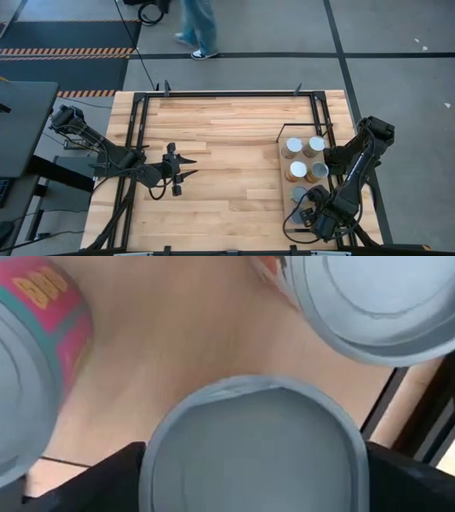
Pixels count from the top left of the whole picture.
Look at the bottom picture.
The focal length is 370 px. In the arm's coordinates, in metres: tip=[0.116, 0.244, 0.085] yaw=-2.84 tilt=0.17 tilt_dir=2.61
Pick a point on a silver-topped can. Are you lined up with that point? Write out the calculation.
Silver-topped can: pixel (252, 487)
Spot straight below the gripper: (258, 455)
Error right in the picture ~ -0.003 m
Error up in the picture ~ -0.005 m
Picture right, in the arm's axes = (cos(yaw), sin(yaw)) = (cos(-2.84), sin(-2.84)) = (-0.955, -0.297)
Picture up, in the arm's axes = (-sin(yaw), cos(yaw)) = (0.297, -0.955)
Move = error right * picture right + error up * picture up = -0.003 * (-0.955, -0.297) + (-0.005) * (0.297, -0.955) = (0.001, 0.006) m
New position = tip + move = (0.116, 0.244) + (0.001, 0.006) = (0.117, 0.250) m
Distance to move = sqrt(0.001**2 + 0.006**2) = 0.006 m
Lined up (within 0.02 m)? 0.006 < 0.02, so yes
